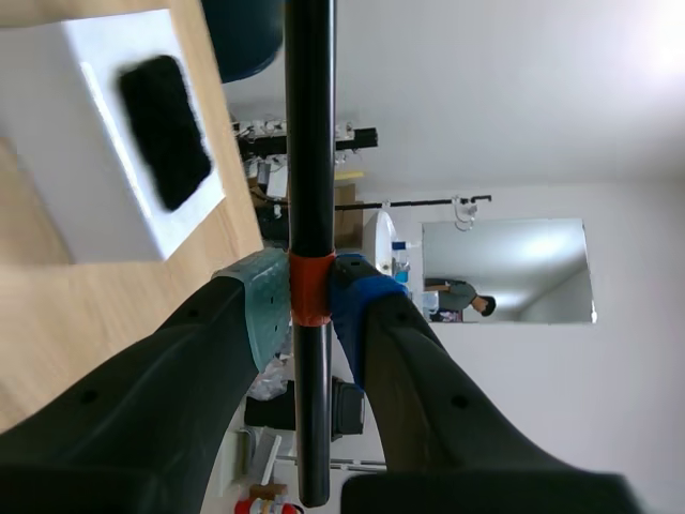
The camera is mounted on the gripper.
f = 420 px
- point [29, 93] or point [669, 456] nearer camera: Point [29, 93].
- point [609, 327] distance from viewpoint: 221.5 centimeters.
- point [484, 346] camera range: 233.5 centimeters.
